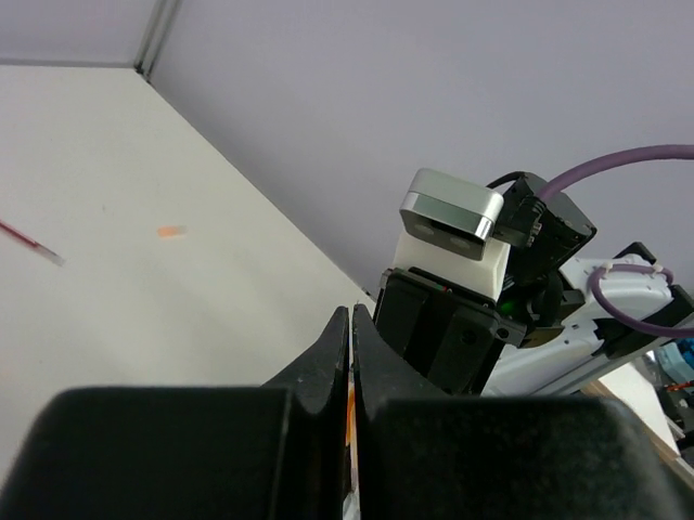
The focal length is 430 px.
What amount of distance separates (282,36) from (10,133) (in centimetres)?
44.4

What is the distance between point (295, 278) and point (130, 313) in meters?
0.272

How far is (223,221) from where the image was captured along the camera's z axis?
2.256 ft

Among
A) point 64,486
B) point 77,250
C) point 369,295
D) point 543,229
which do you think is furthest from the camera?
point 369,295

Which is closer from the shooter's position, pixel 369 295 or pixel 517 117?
pixel 517 117

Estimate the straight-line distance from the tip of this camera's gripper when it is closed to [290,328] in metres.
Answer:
0.490

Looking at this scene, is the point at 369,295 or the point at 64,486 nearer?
the point at 64,486

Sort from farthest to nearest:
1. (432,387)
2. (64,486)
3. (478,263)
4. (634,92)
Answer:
1. (634,92)
2. (478,263)
3. (432,387)
4. (64,486)

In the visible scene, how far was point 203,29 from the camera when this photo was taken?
2.618ft

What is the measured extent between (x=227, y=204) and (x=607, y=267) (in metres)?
0.566

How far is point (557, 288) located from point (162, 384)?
0.403m

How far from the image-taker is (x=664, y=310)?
1.490 feet

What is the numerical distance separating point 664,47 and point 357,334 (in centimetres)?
67.5

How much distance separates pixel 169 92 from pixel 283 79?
0.898 feet

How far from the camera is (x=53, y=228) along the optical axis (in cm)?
49.6

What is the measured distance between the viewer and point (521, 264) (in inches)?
10.58

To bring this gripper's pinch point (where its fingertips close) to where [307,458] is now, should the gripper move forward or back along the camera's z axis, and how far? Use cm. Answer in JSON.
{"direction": "back", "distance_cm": 10.0}

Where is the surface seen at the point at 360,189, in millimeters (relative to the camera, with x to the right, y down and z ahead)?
(14, -136, 798)

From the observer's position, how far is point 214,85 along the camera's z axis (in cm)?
83.4

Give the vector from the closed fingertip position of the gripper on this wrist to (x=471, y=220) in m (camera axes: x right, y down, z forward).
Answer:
(0.053, -0.036, 0.035)

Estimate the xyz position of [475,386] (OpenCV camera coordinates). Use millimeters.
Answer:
(69, 71, 240)

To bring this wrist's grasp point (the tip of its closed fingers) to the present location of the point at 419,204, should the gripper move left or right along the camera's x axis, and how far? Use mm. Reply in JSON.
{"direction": "right", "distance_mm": 31}

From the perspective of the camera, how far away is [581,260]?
0.400 metres

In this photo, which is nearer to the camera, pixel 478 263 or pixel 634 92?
pixel 478 263

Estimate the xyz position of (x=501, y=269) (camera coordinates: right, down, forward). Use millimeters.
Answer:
(76, 4, 218)

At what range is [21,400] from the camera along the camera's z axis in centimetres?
37.1

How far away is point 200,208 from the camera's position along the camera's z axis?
67.2 centimetres
